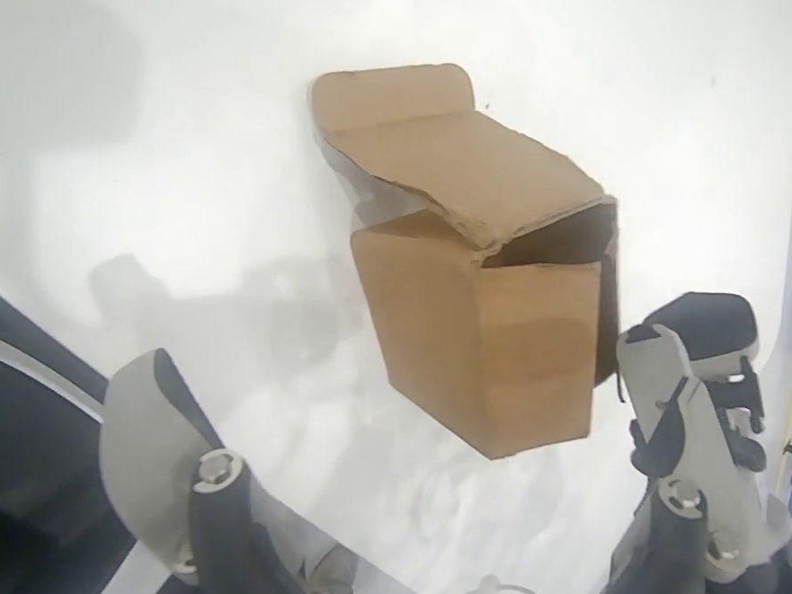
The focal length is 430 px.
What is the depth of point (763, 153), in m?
0.417
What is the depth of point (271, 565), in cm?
7.3
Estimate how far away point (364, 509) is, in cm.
24.5
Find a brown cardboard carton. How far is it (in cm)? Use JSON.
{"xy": [490, 291], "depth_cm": 13.5}
